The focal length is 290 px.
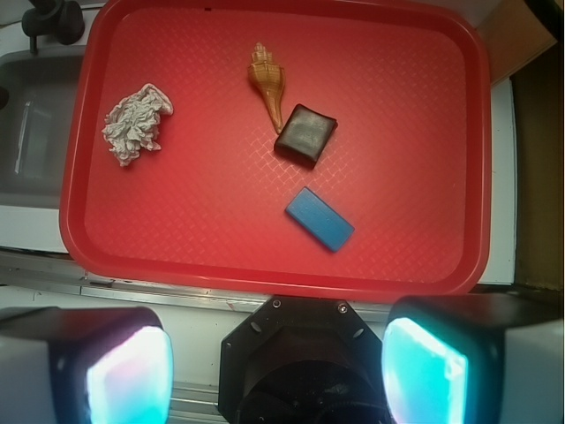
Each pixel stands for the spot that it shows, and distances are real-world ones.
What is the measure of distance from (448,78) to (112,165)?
366mm

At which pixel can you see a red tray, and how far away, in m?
[424,256], 0.285 m

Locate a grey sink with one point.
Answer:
[31, 124]

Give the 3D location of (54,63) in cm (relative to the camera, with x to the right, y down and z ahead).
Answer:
(-25.1, -17.9, 31.5)

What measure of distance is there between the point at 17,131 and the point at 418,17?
467 millimetres

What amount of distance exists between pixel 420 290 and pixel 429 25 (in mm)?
281

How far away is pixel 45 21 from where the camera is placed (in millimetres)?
282

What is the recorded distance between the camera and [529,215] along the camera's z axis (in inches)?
10.89

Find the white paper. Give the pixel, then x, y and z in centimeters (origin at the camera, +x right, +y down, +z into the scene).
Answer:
(135, 122), at (-13.0, -9.2, 27.9)

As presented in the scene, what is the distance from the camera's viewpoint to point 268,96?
28.7 cm

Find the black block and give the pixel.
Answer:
(306, 134)

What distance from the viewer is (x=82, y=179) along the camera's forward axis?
0.964ft

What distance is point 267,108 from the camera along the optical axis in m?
0.291

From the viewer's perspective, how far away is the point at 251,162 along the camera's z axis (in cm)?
29.4

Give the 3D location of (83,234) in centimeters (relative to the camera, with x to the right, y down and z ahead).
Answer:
(-19.1, 1.9, 29.2)

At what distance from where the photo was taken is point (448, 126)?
293 millimetres

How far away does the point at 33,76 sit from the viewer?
31.5 centimetres

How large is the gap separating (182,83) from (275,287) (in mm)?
229

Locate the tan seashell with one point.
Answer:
(266,84)

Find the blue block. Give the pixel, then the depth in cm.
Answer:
[320,218], 27.8 cm
